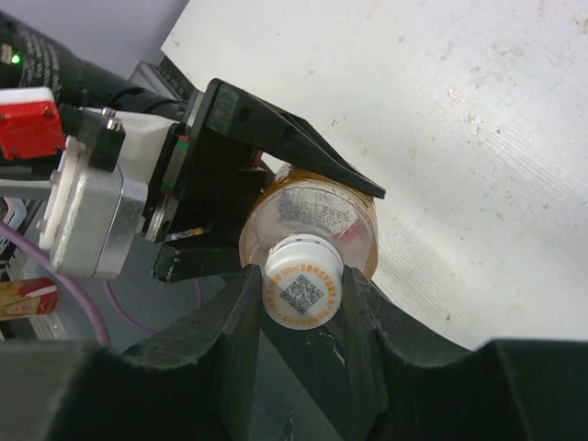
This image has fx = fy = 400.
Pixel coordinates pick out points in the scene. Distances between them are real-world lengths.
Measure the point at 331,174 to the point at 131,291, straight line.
~591 millimeters.
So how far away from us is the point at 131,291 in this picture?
~708 millimeters.
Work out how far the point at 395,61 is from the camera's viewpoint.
~487 millimeters.
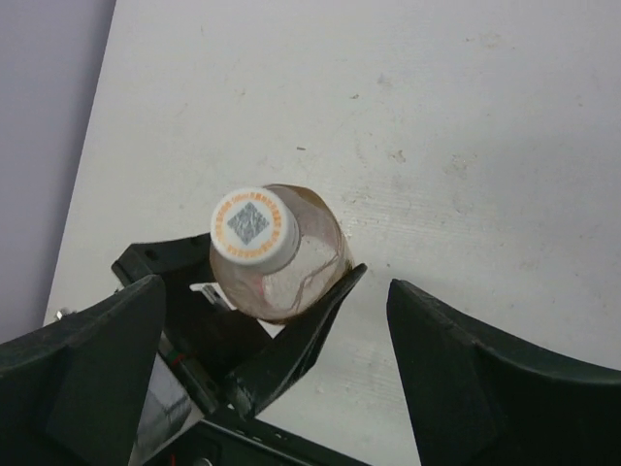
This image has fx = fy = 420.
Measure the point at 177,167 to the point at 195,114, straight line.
~83 millimeters.
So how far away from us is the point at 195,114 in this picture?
~607 millimeters.
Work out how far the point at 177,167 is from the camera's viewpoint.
~608 millimeters.
